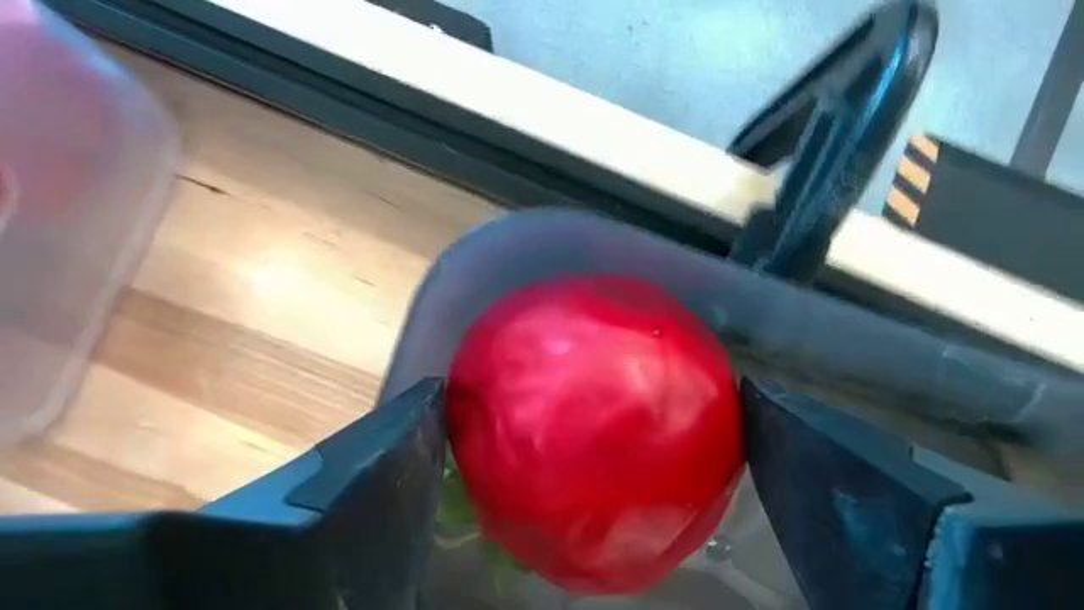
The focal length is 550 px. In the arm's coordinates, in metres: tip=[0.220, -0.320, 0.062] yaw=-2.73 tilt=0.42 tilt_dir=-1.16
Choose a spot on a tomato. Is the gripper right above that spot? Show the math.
Tomato: pixel (591, 431)
Where the gripper would land: (604, 401)
Gap right in the picture ≈ -0.004 m
Gap up in the picture ≈ -0.002 m
Picture right, in the arm's axes = (cos(yaw), sin(yaw)) = (cos(-2.73), sin(-2.73)) = (-0.916, -0.400)
Picture up, in the arm's axes = (-sin(yaw), cos(yaw)) = (0.400, -0.916)
Move = gap right × picture right + gap up × picture up = -0.004 × (-0.916, -0.400) + (-0.002) × (0.400, -0.916) = (0.003, 0.003) m
New position = tip + move = (0.220, -0.320) + (0.003, 0.003) = (0.223, -0.317) m
Distance to move = √(0.003² + 0.003²) = 0.004 m
Lined up (within 0.02 m)? 0.004 < 0.02, so yes
